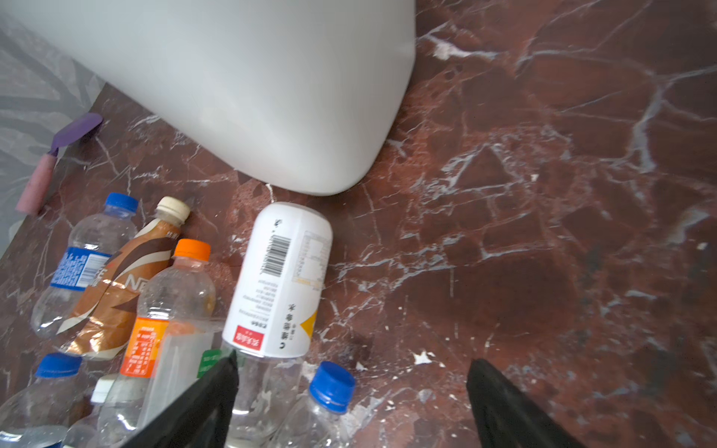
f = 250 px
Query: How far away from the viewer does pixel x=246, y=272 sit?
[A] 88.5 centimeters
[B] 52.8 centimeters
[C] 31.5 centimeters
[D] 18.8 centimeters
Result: D
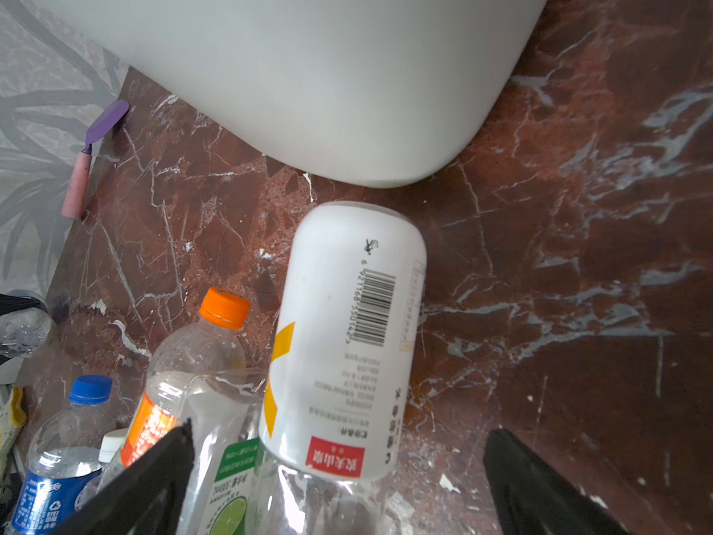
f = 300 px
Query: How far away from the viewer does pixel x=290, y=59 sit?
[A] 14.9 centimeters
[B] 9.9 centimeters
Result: B
